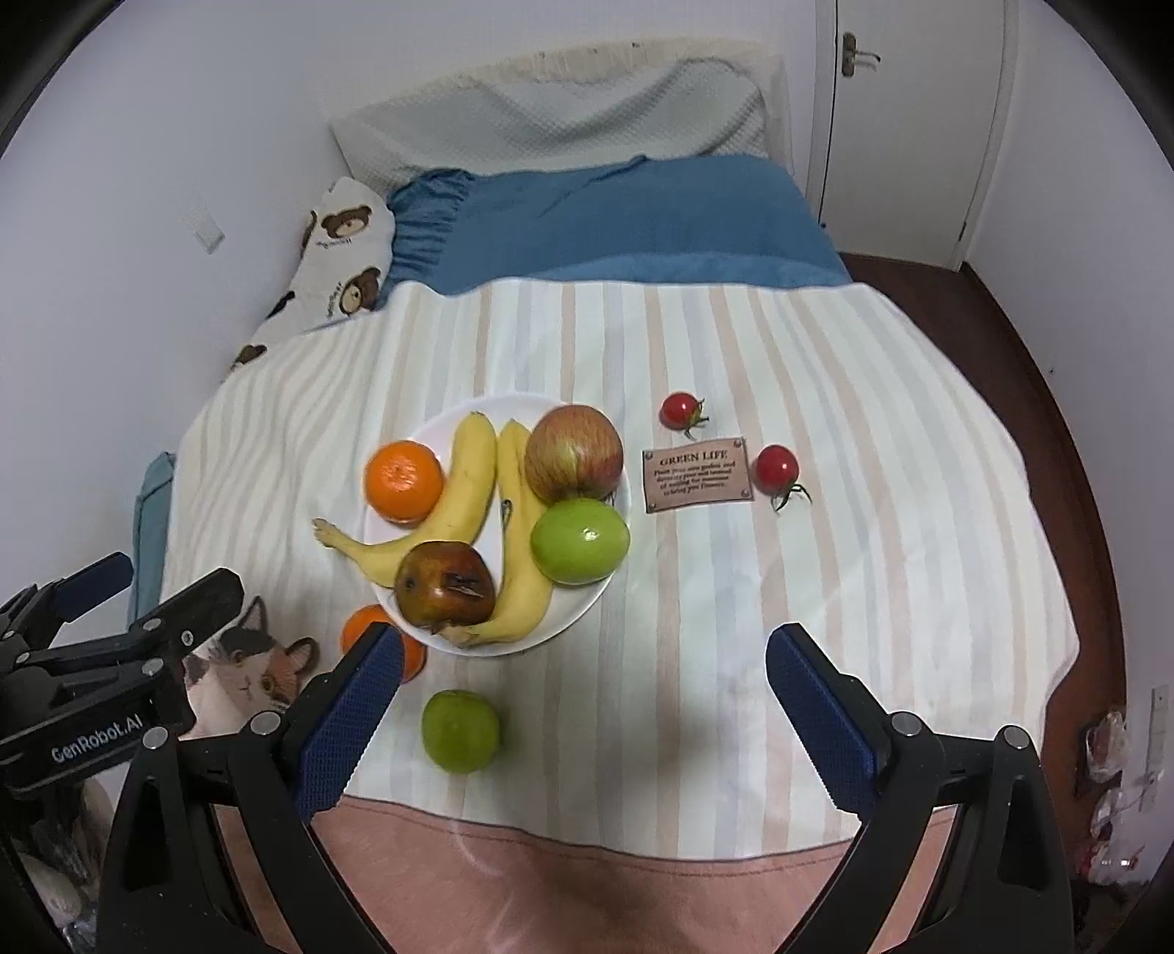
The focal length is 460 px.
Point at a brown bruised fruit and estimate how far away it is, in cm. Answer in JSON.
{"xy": [445, 584], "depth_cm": 25.4}
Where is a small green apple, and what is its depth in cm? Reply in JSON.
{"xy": [461, 731], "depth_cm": 25.9}
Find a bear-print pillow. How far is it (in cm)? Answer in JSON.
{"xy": [342, 250], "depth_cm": 99.3}
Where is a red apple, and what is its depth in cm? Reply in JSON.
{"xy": [574, 456], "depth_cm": 27.6}
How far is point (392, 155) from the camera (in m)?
1.135
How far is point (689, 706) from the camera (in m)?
0.235
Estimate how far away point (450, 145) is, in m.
1.130
